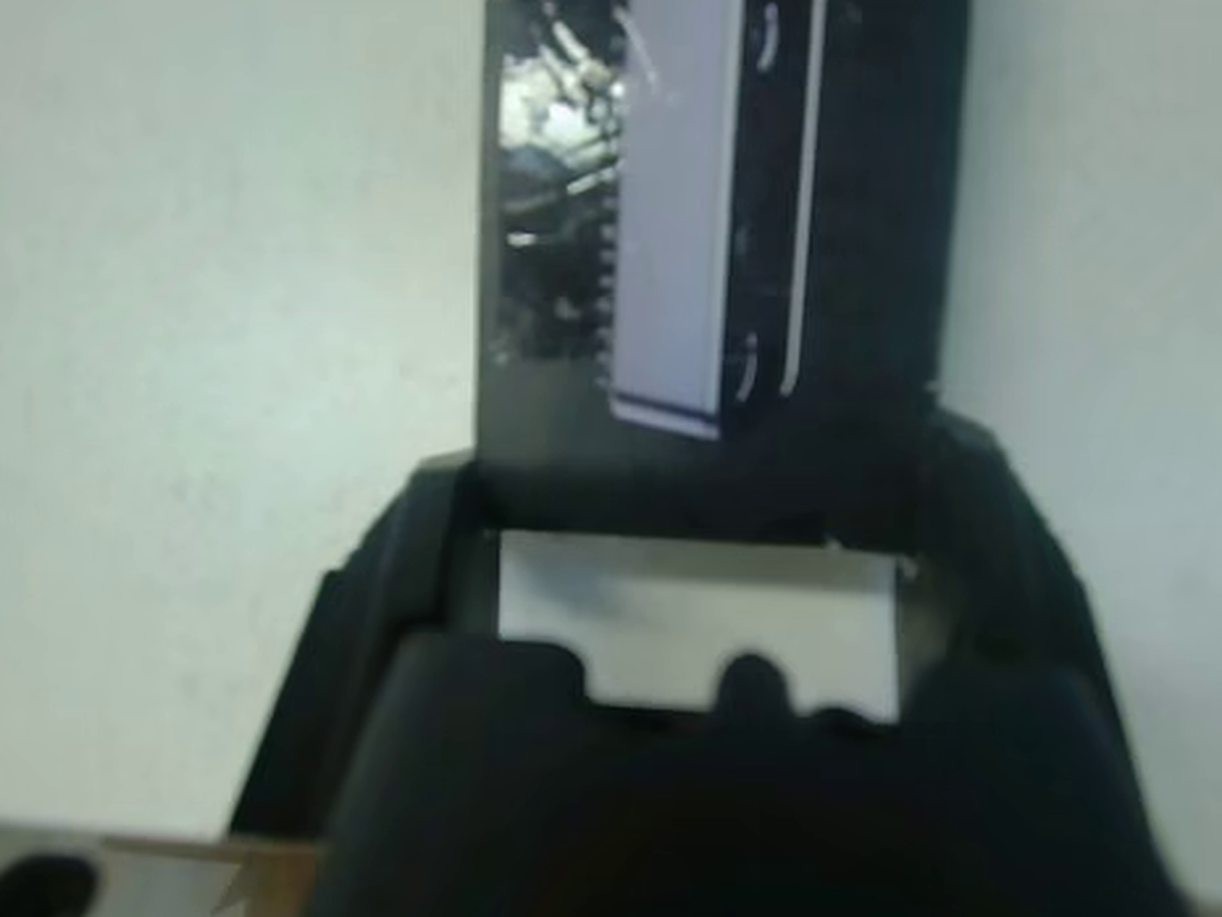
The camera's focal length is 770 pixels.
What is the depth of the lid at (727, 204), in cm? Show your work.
Physical size: about 5.8 cm
Edges: (484, 195), (949, 213)
Size in pixels = sqrt((949 - 484)^2 + (213 - 195)^2) = 465 px
Depth = focal length * physical size / size in pixels = 770 * 5.8 / 465 = 9.6 cm
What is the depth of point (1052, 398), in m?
0.115
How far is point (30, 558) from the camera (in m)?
0.119
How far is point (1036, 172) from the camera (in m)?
0.118
